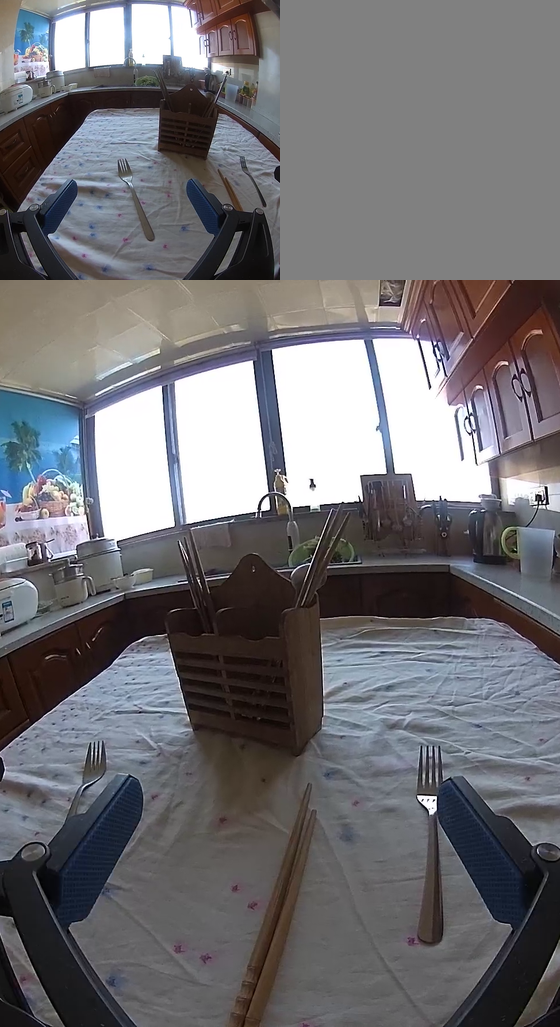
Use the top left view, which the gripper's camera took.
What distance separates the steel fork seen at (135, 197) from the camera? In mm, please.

225

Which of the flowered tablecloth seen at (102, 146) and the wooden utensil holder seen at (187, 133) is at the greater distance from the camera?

flowered tablecloth

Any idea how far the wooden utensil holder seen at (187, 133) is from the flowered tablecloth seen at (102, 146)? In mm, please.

238

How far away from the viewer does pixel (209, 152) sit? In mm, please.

360

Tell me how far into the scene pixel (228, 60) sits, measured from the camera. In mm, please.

1151

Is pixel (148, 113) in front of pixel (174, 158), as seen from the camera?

no

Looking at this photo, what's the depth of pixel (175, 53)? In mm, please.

1687

